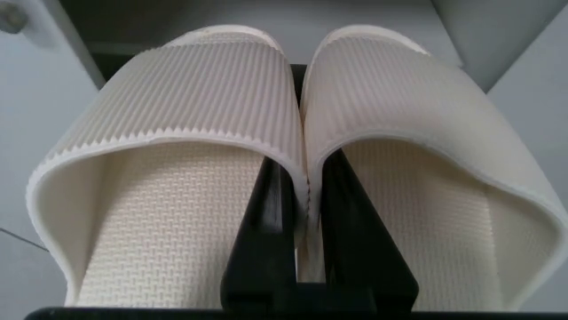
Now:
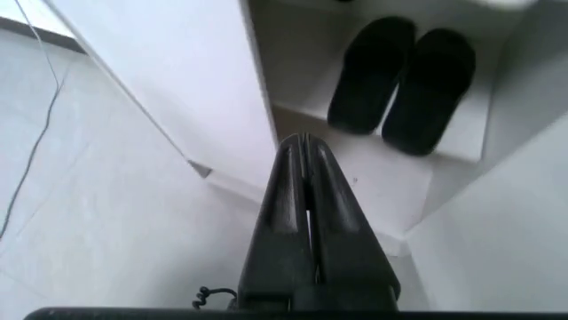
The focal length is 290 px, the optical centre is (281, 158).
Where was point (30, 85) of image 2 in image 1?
out of view
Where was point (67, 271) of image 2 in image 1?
out of view
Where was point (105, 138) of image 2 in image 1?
out of view
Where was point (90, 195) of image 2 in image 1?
out of view
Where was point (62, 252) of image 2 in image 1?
out of view
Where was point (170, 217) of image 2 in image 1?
out of view
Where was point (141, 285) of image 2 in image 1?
out of view
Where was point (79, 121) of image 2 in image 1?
out of view
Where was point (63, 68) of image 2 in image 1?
out of view
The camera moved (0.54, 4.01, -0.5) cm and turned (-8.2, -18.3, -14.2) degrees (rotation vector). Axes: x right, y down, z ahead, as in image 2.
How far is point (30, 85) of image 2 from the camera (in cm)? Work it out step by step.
Same point in image 1: out of view, so can't triangulate
Depth by eye ~ 115.8 cm
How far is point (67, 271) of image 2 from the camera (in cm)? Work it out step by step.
Same point in image 1: out of view, so can't triangulate
Depth by eye ~ 81.5 cm
